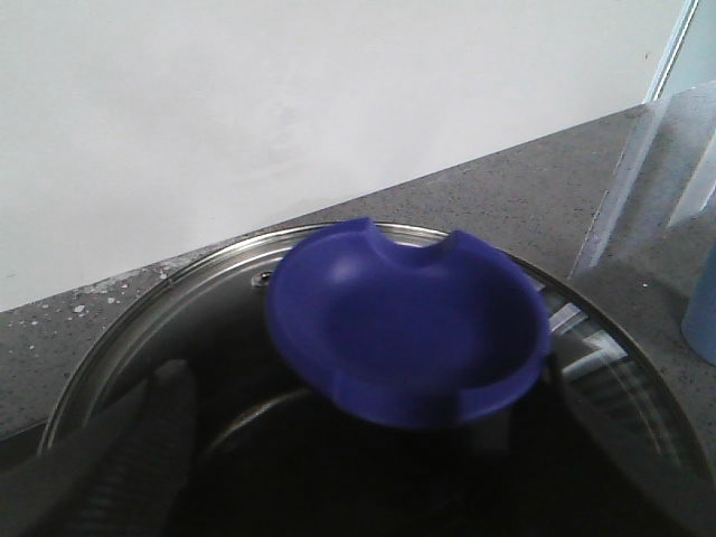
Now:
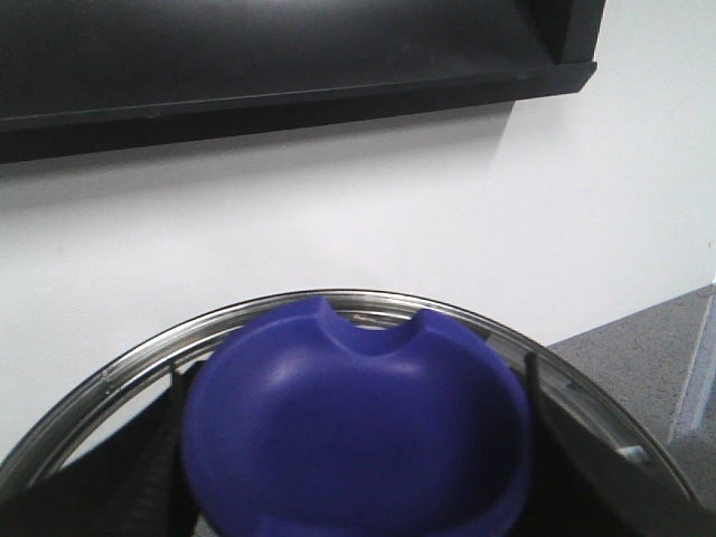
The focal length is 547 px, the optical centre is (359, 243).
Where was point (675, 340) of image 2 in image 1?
[597, 159]
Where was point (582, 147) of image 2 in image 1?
out of view
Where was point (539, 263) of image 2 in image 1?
[458, 56]
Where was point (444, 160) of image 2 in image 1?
out of view
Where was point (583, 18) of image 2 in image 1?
out of view
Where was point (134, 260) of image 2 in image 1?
out of view
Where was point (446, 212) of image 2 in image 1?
out of view
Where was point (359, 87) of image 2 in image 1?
out of view
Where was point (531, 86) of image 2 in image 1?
out of view
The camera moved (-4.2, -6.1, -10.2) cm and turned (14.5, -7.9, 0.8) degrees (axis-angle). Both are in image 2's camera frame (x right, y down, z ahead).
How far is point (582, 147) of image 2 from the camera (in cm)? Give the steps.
Same point in image 1: out of view, so can't triangulate
Depth by eye ≈ 54.5 cm
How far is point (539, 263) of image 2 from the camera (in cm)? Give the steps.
Same point in image 1: (458, 56)
Lens distortion: small
Corrected for the turn = (458, 56) rotated by (-14.5, 7.9, -0.8) degrees = (530, 196)
Parallax in y = 196 − 263 = -67 px
Pixels from centre = 196 − 243 = -47 px
Depth = (focal length × move down − pixels from centre × move ahead) / parallax = (547 × (-6.1) − (-47) × (-10.2)) / (-67) = (-3336.7 − 479.4) / (-67) = -3816.1 / (-67) = 57.0 cm
